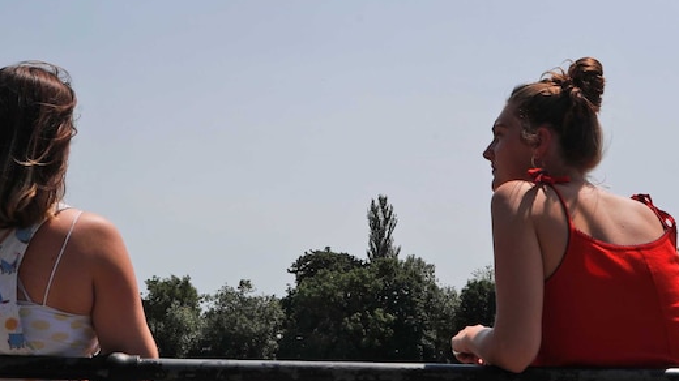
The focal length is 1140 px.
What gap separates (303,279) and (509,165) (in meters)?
77.5

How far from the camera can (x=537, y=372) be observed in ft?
7.51

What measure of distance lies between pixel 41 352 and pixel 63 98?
59 cm

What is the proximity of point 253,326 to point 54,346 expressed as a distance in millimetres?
65373

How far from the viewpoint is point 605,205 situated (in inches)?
106

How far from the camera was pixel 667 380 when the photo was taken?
87.8 inches

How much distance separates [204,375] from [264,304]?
6708 centimetres

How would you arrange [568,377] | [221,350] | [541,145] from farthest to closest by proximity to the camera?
[221,350], [541,145], [568,377]

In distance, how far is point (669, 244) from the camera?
107 inches

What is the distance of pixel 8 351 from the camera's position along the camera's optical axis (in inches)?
98.8

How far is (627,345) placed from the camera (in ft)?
8.38

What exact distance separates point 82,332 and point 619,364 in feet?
3.95

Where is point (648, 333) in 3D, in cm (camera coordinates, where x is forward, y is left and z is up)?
(256, -69, -32)

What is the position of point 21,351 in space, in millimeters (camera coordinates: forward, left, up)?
(2517, 705, -357)

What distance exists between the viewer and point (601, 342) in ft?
8.37

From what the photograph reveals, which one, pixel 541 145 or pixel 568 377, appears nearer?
pixel 568 377

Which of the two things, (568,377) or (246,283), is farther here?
(246,283)

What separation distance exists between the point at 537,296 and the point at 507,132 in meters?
0.57

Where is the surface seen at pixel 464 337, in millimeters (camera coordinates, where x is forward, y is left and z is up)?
(2661, -290, -342)

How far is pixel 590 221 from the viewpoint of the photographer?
2.63 m

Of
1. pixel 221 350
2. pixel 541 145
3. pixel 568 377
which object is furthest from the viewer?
pixel 221 350

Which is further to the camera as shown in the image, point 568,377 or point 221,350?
point 221,350

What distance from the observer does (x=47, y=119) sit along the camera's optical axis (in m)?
2.59
